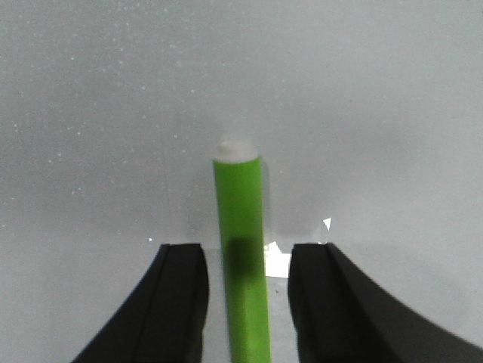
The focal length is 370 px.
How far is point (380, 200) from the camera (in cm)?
13.8
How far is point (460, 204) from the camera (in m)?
0.139
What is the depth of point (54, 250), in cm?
13.9
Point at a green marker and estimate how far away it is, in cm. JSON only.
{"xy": [244, 250], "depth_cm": 12.9}
